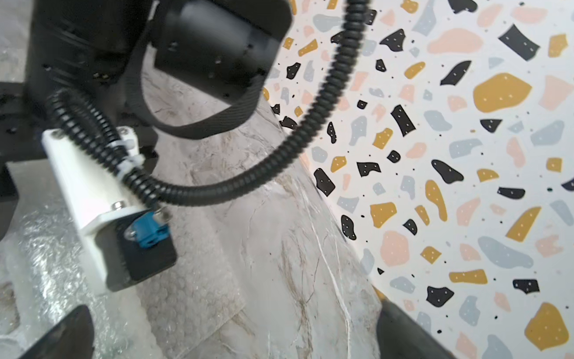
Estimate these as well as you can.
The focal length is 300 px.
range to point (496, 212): 53.3 centimeters.
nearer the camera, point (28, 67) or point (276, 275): Point (28, 67).
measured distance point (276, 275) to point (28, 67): 36.0 centimeters.
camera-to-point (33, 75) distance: 13.9 centimeters.
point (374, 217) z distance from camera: 62.9 centimeters.
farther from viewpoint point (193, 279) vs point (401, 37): Point (401, 37).
